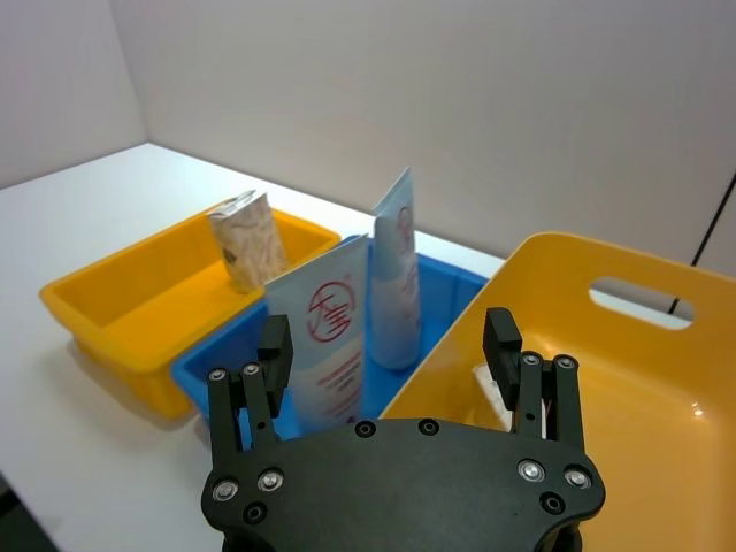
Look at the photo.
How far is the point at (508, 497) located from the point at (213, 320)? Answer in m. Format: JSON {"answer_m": 0.306}
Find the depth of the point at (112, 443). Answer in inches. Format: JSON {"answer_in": 13.9}
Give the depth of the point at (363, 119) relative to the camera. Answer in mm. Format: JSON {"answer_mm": 549}
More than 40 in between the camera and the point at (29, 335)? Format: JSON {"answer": false}
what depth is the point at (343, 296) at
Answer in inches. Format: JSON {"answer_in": 10.5}
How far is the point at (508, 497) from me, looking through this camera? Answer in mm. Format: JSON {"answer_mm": 95}
